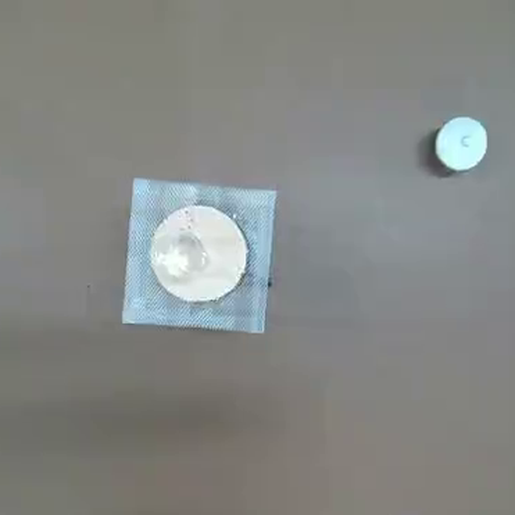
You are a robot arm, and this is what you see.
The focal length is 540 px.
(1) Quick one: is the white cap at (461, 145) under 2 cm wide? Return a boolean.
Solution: False
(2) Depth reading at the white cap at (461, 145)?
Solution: Roughly 53.8 cm from the viewpoint.
